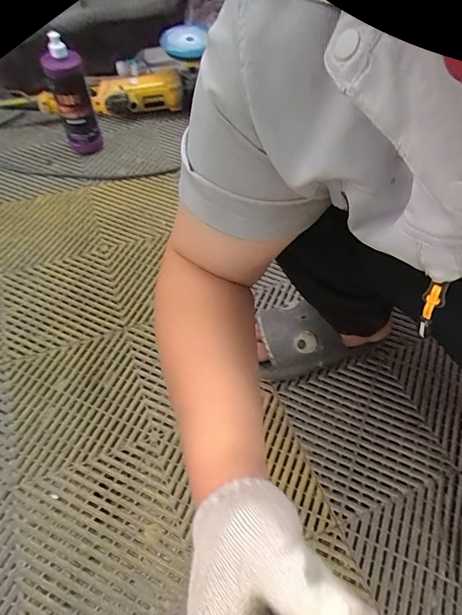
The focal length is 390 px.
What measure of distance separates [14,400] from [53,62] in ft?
2.012

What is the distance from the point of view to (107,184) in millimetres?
866

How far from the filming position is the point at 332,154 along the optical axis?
0.216 m

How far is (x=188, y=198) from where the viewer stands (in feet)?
1.044

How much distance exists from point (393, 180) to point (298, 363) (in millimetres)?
425

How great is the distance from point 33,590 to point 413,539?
0.493 metres

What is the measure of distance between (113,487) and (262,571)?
0.451 m

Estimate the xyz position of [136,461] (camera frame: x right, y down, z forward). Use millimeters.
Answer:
(-140, 228, 568)

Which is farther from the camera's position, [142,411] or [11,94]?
[11,94]

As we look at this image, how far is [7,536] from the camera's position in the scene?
505 millimetres

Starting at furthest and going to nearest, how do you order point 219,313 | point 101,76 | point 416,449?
point 101,76
point 416,449
point 219,313

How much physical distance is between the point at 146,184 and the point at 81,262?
24.6 centimetres

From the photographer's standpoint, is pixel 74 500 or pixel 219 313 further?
pixel 74 500

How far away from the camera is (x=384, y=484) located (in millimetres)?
555

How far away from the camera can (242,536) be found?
0.175 meters

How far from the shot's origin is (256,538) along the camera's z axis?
17.1 centimetres

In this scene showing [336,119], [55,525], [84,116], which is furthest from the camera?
[84,116]

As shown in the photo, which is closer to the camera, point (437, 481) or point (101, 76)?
point (437, 481)

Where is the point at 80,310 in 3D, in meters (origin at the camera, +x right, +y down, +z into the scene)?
(-0.280, 0.005, 0.718)

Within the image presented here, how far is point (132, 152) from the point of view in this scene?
929mm

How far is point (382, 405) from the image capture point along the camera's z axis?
62.6 centimetres

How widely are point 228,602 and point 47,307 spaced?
2.138ft

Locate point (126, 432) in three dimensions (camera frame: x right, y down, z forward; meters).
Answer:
(-0.161, 0.192, 0.590)
